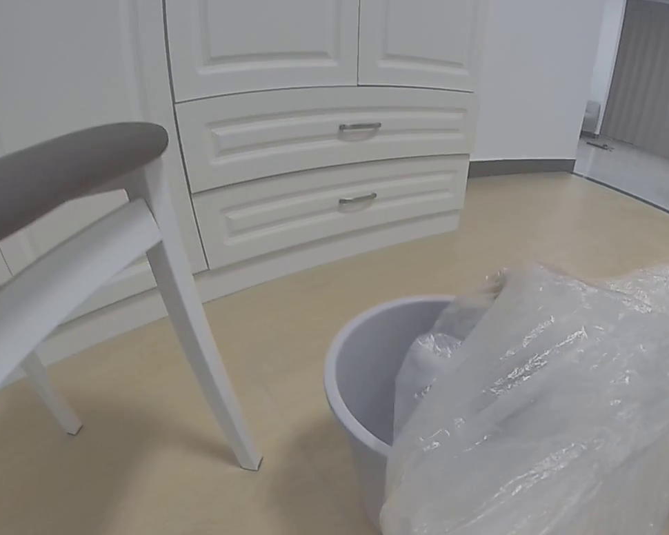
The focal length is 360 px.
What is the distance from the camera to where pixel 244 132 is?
757mm

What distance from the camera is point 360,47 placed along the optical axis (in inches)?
31.27

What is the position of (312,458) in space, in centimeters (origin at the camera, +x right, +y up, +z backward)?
(-4.0, -26.7, -46.6)

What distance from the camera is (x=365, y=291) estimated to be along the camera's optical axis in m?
0.86

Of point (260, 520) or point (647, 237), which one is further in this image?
point (647, 237)

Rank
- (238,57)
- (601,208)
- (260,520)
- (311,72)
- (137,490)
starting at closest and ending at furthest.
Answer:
(260,520) < (137,490) < (238,57) < (311,72) < (601,208)

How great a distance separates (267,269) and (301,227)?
13.6 cm

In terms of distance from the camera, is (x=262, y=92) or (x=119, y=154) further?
(x=262, y=92)

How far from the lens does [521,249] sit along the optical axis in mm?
1067

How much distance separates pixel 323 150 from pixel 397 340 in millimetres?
589

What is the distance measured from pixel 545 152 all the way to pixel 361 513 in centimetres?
238.2

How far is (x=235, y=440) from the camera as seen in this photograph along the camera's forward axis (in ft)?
1.39

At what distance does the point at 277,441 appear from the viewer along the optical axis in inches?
19.65

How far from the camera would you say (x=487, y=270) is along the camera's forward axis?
936 mm

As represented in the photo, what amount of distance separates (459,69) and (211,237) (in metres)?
0.77

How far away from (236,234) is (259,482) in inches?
22.18

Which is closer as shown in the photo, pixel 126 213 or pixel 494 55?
pixel 126 213

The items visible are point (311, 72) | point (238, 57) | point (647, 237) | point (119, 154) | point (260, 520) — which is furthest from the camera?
point (647, 237)

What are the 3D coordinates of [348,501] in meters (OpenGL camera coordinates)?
(0.008, -0.299, -0.400)

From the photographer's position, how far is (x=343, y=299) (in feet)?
2.76

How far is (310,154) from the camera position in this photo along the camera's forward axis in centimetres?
84.2

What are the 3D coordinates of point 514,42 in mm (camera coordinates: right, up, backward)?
(836, 1210, -1607)

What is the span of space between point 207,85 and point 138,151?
0.54m
